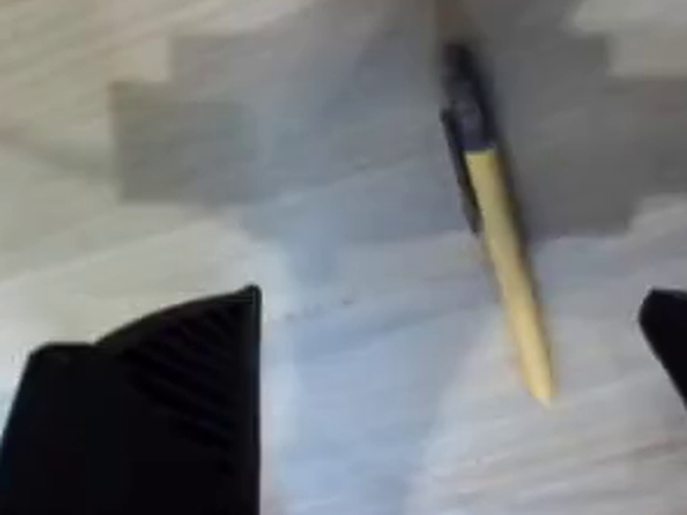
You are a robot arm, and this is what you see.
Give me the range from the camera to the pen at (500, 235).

around 10.9 in

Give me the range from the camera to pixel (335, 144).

around 10.3 in

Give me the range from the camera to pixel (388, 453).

around 13.3 in

